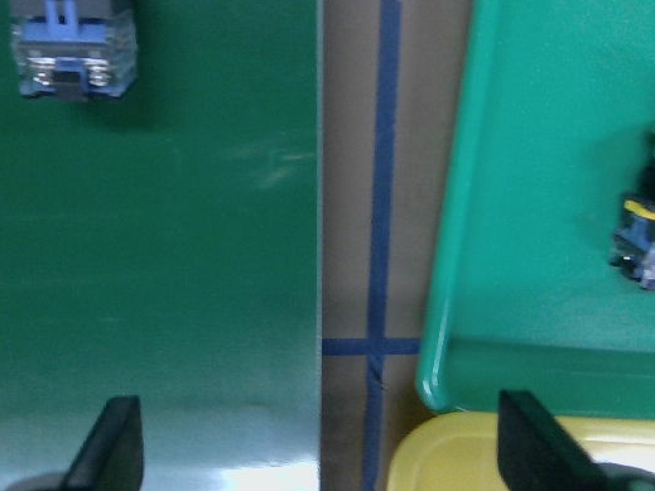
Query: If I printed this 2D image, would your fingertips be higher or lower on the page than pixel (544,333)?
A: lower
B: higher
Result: A
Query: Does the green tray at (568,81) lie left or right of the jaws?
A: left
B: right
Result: B
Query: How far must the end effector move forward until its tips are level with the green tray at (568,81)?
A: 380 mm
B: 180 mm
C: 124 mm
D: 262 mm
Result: C
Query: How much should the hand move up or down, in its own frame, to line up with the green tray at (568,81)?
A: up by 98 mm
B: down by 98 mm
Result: A
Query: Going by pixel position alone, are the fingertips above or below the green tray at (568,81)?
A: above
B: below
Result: B
